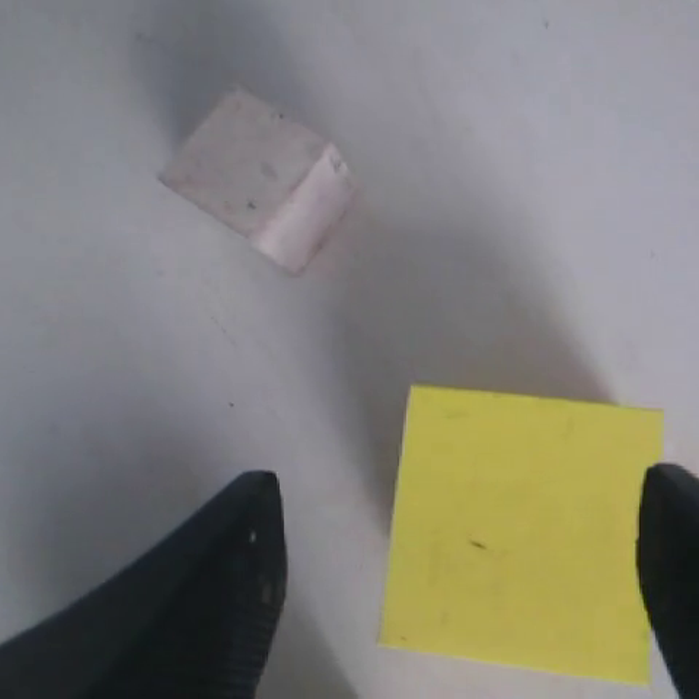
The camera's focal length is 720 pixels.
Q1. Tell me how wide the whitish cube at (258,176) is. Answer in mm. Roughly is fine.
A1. 53 mm

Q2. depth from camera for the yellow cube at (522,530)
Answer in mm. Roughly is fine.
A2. 167 mm

